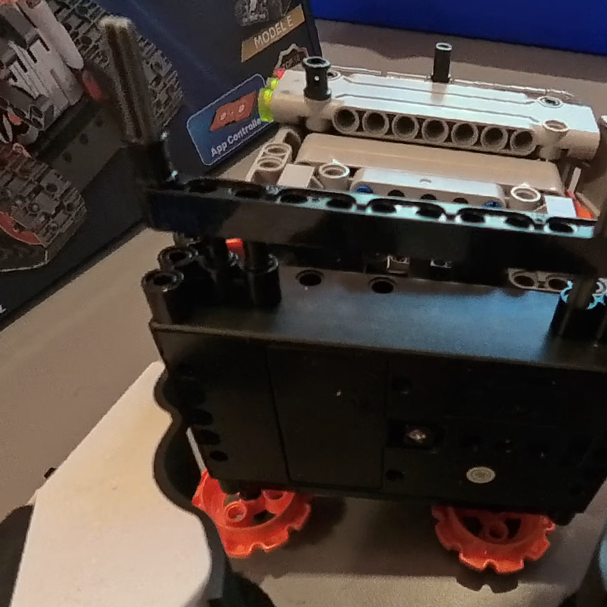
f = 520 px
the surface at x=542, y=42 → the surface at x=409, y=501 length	0.324 metres
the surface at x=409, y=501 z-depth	0.133 metres
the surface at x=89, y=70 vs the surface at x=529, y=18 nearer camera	the surface at x=89, y=70
